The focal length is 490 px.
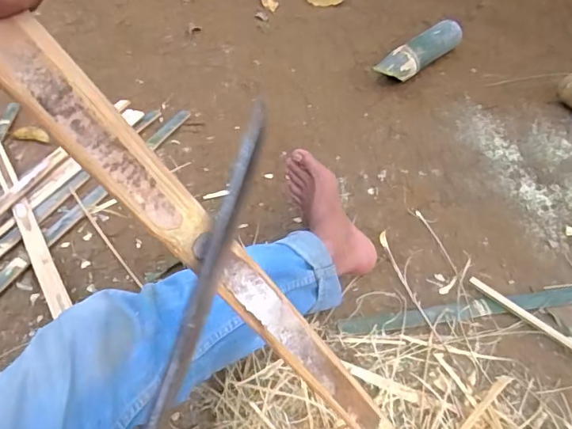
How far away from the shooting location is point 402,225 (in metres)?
0.879

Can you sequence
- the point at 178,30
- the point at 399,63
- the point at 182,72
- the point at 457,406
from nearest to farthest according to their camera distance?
the point at 457,406 < the point at 399,63 < the point at 182,72 < the point at 178,30

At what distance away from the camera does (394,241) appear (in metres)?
0.846

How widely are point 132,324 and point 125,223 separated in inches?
16.58

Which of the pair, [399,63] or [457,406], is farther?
[399,63]

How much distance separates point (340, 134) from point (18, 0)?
87.9 cm

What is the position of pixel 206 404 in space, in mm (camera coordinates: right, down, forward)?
(-109, 259, 668)

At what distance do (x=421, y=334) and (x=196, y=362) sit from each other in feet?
1.127

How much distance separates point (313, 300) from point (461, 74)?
78.9cm

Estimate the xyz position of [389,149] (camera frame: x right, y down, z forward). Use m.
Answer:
(0.218, -0.136, 1.034)

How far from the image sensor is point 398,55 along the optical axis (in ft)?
3.841

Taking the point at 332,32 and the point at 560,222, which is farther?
the point at 332,32

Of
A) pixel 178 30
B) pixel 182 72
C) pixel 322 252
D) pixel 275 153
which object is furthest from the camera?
pixel 178 30

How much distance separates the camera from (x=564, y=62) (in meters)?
1.211

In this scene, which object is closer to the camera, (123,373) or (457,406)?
(123,373)

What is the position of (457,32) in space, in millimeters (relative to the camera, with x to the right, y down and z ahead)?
(435, -463, 1243)

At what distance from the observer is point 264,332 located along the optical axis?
15.12 inches

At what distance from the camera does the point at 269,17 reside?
4.859 feet

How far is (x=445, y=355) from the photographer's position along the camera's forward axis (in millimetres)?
700

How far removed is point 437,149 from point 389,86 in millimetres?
267

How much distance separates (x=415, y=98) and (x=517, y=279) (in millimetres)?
529

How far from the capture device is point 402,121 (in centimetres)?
109.7

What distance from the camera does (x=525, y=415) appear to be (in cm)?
64.3
